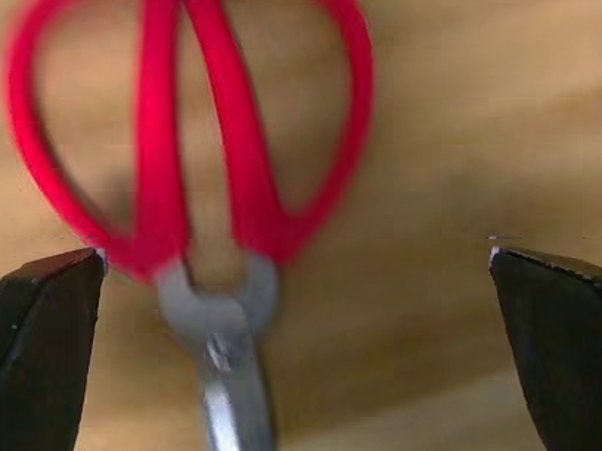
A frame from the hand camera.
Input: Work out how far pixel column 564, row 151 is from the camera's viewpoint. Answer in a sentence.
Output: In camera coordinates, pixel column 564, row 151 has a depth of 5.4 inches.
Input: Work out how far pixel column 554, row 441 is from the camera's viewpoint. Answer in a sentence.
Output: In camera coordinates, pixel column 554, row 441 has a depth of 3.4 inches.
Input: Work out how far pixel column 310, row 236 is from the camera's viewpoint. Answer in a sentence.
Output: In camera coordinates, pixel column 310, row 236 has a depth of 5.1 inches.
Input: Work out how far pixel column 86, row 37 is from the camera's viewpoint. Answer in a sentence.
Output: In camera coordinates, pixel column 86, row 37 has a depth of 5.4 inches.
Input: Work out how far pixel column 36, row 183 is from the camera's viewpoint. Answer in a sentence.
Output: In camera coordinates, pixel column 36, row 183 has a depth of 5.0 inches.
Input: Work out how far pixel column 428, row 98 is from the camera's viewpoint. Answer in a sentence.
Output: In camera coordinates, pixel column 428, row 98 has a depth of 5.4 inches.
